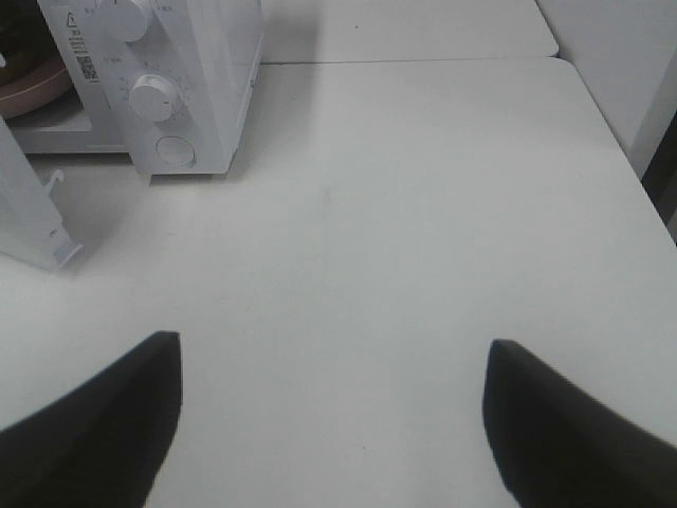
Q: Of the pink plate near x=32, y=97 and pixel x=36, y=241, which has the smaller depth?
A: Looks like pixel x=36, y=241.
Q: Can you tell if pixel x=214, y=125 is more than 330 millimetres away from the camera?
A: Yes
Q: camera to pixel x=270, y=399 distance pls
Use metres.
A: Depth: 0.373 metres.
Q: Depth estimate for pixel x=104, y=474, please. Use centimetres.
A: 8.0 centimetres.
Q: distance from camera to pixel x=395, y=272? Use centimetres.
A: It's 44.8 centimetres away.
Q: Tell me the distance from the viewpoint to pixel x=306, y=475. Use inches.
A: About 13.2 inches.
